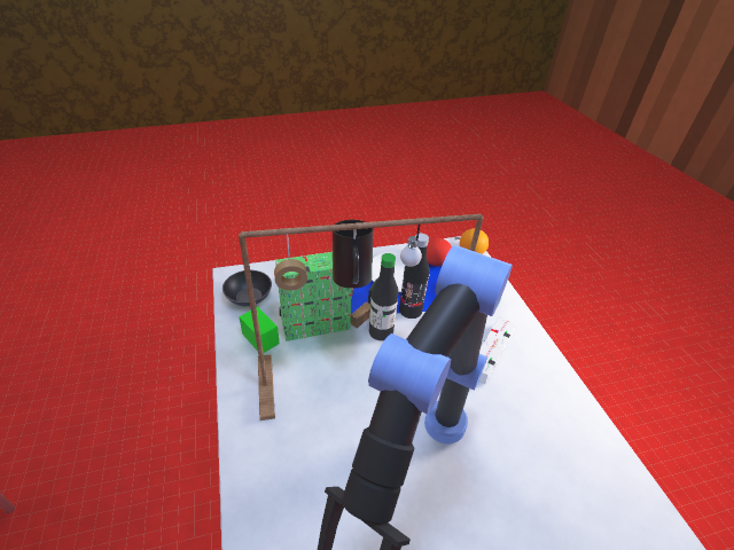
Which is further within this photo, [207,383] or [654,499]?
[207,383]

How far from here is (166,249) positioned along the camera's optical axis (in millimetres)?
2641

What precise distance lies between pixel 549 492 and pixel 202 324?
1.786m

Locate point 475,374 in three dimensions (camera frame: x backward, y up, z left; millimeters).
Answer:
(-770, -165, -180)

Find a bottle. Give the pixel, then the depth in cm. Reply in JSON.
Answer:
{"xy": [415, 283], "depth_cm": 107.9}

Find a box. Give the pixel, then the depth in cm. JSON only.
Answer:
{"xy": [314, 300], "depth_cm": 102.3}

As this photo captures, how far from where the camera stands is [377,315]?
1.047m

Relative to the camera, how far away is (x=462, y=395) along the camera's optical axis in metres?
0.829

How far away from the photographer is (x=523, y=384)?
3.358ft

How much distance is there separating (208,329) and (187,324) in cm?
10.7

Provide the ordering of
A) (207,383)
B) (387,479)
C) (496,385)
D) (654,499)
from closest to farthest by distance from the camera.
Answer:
1. (387,479)
2. (654,499)
3. (496,385)
4. (207,383)

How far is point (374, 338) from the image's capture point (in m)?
1.101

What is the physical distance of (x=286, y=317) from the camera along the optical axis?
40.63 inches

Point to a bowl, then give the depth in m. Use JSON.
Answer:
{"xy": [240, 290], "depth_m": 1.198}

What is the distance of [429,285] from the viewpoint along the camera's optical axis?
125.3 centimetres

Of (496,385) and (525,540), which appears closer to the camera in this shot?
(525,540)

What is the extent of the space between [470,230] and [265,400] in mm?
741

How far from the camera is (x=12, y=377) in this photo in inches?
76.83

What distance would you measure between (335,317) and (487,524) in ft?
1.696

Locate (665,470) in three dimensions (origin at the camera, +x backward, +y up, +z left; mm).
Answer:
(-1777, -751, -1148)
